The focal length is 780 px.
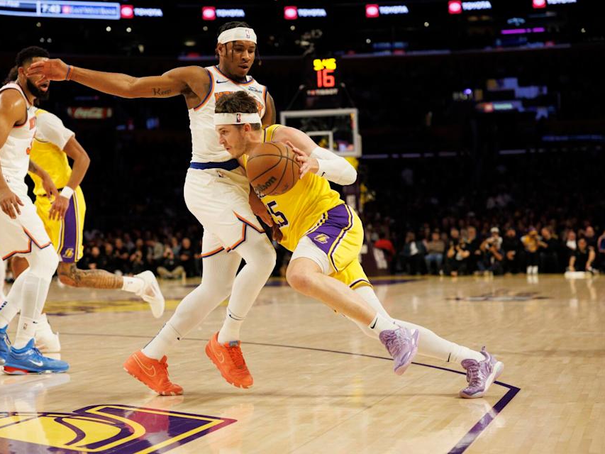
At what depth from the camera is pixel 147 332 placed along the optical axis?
7372 millimetres

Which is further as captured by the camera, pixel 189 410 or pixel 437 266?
pixel 437 266

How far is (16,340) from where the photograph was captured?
5067 millimetres

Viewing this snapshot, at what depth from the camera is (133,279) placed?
6443 millimetres

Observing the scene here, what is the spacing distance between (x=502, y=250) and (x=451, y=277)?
1360 millimetres

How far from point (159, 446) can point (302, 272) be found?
1.17 meters

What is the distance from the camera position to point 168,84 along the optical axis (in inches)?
166

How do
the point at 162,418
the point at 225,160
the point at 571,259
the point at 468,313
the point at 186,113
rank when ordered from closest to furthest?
the point at 162,418, the point at 225,160, the point at 468,313, the point at 571,259, the point at 186,113

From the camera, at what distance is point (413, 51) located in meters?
27.8

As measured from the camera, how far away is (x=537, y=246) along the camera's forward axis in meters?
16.5

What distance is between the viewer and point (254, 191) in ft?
14.3

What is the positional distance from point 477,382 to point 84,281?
12.3 ft

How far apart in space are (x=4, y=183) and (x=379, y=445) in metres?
2.98

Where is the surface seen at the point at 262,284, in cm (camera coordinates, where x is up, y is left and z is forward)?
(-32, 23, 431)

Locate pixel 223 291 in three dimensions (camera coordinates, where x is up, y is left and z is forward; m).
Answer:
(-0.37, 0.45, 4.40)

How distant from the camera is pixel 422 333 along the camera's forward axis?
13.3ft

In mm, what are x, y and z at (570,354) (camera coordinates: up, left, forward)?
(-903, -1900, 5533)

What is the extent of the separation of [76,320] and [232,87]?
195 inches

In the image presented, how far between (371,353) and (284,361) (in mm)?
672

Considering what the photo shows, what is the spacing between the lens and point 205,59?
1070 inches

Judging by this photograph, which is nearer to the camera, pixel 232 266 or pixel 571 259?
pixel 232 266

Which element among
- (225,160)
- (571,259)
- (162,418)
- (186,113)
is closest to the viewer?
(162,418)
